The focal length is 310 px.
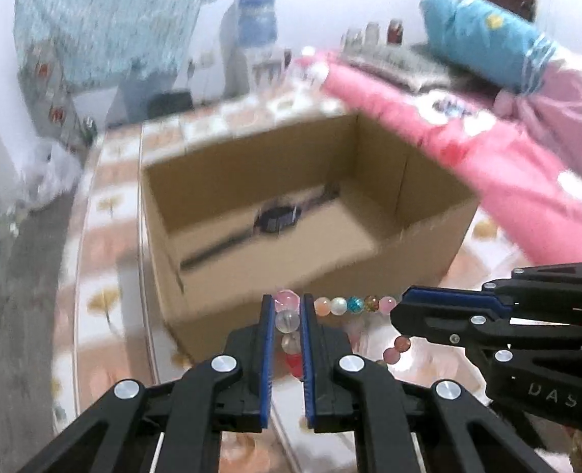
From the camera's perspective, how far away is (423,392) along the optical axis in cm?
7.0

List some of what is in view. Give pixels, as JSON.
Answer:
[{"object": "bead necklace", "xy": [339, 306]}]

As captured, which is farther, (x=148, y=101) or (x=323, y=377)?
(x=148, y=101)

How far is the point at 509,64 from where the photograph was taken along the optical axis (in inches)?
22.97

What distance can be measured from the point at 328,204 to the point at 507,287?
0.313 metres

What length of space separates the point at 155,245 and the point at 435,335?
0.742 feet

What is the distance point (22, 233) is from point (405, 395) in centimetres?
164.3

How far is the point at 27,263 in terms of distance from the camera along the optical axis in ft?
3.126

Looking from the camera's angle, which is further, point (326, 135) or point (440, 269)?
point (326, 135)

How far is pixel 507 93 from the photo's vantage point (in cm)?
63.9

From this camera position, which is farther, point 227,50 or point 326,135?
point 227,50

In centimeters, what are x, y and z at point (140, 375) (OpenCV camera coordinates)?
(-14.9, 13.9, 26.4)

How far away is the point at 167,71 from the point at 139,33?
0.336 meters

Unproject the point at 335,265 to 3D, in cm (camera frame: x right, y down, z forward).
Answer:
(3.1, 2.0, 21.6)

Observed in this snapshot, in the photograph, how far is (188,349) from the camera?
0.693ft

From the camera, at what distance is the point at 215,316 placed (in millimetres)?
197

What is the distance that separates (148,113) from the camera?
152.8cm

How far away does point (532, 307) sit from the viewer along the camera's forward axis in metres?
0.122
